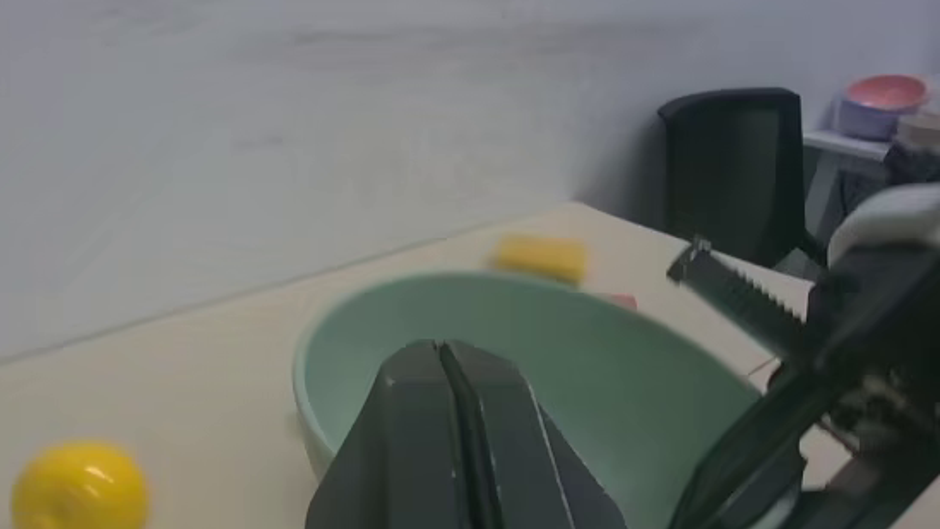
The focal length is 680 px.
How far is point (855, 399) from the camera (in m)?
0.164
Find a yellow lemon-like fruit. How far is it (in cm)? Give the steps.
Location: (81, 502)
Opposite edges: (11, 503), (148, 503)
Apparent size = 148 - 11 = 137 px
Physical size ≈ 6.8 cm
Distance from the camera = focal length * physical size / apparent size = 680 * 6.8 / 137 = 33.8 cm
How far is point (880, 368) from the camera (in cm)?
15.8
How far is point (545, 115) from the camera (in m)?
0.837
